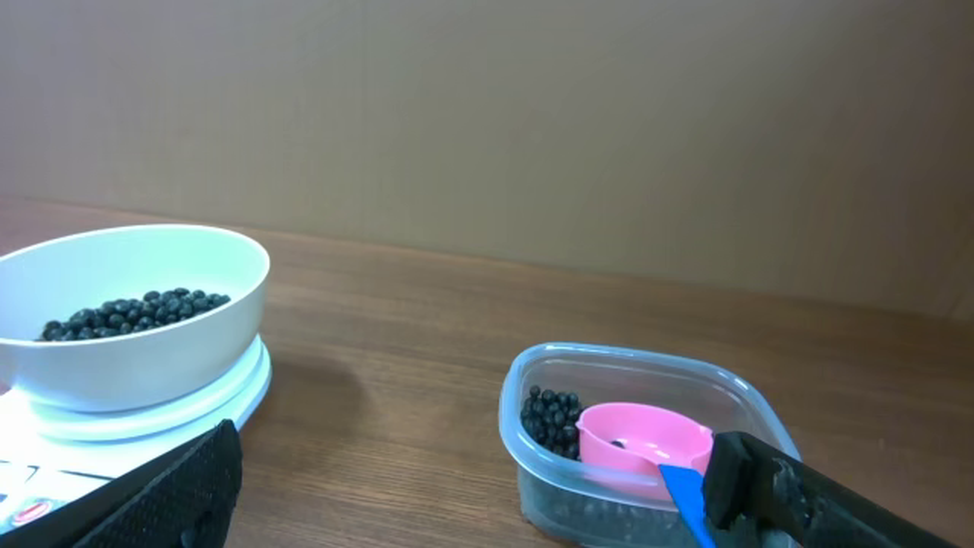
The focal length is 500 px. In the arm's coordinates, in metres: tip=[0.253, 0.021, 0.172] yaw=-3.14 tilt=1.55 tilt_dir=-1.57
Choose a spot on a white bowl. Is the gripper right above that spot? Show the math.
White bowl: at (127, 372)
Where the gripper would land: below the picture
Offset right in the picture ~ -0.184 m
Offset up in the picture ~ 0.142 m
Picture right, in the arm's axes = (cos(yaw), sin(yaw)) = (cos(-3.14), sin(-3.14)) = (-1.000, -0.002)
Picture up, in the arm's axes = (-sin(yaw), cos(yaw)) = (0.002, -1.000)
Move = offset right * picture right + offset up * picture up = -0.184 * (-1.000, -0.002) + 0.142 * (0.002, -1.000) = (0.184, -0.142) m
Goal = tip + move = (0.253, 0.021) + (0.184, -0.142) = (0.437, -0.121) m
Length of the move = sqrt(0.184**2 + (-0.142)**2) = 0.232 m
Lined up (within 0.02 m)? 0.232 >= 0.02, so no
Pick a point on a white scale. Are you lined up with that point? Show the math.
White scale: at (96, 443)
Where the gripper would land: below the picture
Offset right in the picture ~ -0.212 m
Offset up in the picture ~ 0.141 m
Picture right, in the arm's axes = (cos(yaw), sin(yaw)) = (cos(-3.14), sin(-3.14)) = (-1.000, -0.002)
Picture up, in the arm's axes = (-sin(yaw), cos(yaw)) = (0.002, -1.000)
Move = offset right * picture right + offset up * picture up = -0.212 * (-1.000, -0.002) + 0.141 * (0.002, -1.000) = (0.212, -0.141) m
Goal = tip + move = (0.253, 0.021) + (0.212, -0.141) = (0.465, -0.120) m
Length of the move = sqrt(0.212**2 + (-0.141)**2) = 0.255 m
Lined up (within 0.02 m)? 0.255 >= 0.02, so no
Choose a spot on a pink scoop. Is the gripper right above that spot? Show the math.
Pink scoop: at (658, 436)
Where the gripper would land: below the picture
Offset right in the picture ~ 0.122 m
Offset up in the picture ~ 0.166 m
Picture right, in the arm's axes = (cos(yaw), sin(yaw)) = (cos(-3.14), sin(-3.14)) = (-1.000, -0.002)
Picture up, in the arm's axes = (-sin(yaw), cos(yaw)) = (0.002, -1.000)
Move = offset right * picture right + offset up * picture up = 0.122 * (-1.000, -0.002) + 0.166 * (0.002, -1.000) = (-0.122, -0.166) m
Goal = tip + move = (0.253, 0.021) + (-0.122, -0.166) = (0.131, -0.145) m
Length of the move = sqrt((-0.122)**2 + (-0.166)**2) = 0.206 m
Lined up (within 0.02 m)? 0.206 >= 0.02, so no
